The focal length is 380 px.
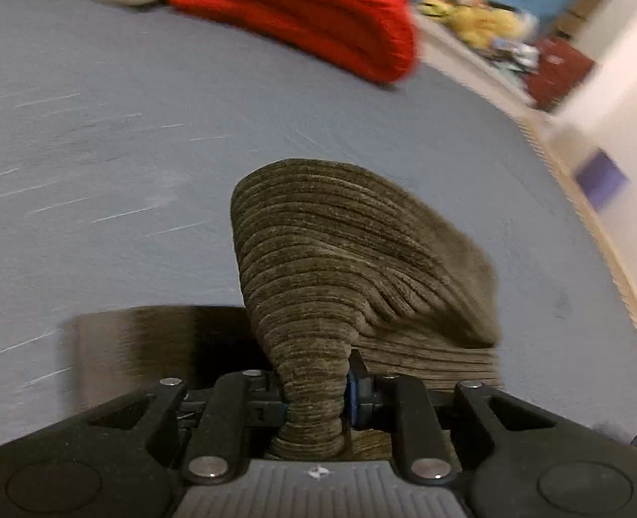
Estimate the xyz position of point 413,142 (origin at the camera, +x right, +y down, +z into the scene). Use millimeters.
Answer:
(181, -225, 677)

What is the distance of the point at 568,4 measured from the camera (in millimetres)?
1430

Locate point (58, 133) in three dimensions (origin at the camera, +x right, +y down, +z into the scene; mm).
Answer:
(-276, -133, 308)

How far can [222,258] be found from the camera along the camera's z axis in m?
0.32

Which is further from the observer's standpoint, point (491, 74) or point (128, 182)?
point (491, 74)

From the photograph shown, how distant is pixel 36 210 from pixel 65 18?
459mm

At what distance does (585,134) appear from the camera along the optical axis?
137.6cm

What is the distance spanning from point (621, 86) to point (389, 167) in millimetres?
1626

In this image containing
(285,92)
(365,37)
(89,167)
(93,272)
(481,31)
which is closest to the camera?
(93,272)

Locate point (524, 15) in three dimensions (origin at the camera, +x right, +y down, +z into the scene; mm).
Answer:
(1039, -1242, 1375)

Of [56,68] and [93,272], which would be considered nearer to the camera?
[93,272]

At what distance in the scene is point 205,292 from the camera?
29.6 cm

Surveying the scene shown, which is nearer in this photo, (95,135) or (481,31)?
(95,135)

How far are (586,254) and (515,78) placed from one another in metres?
0.93

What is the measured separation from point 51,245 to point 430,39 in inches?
54.99

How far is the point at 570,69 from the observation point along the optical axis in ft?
3.90

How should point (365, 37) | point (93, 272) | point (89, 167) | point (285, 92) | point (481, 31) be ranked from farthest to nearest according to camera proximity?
point (481, 31) > point (365, 37) > point (285, 92) > point (89, 167) > point (93, 272)

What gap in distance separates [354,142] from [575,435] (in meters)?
0.55

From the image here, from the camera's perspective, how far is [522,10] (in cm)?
138.6

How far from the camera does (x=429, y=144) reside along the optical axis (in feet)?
2.34

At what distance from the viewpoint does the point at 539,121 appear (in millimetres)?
1426

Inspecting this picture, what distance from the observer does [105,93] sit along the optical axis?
375 mm

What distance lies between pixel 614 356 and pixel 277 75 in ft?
3.00
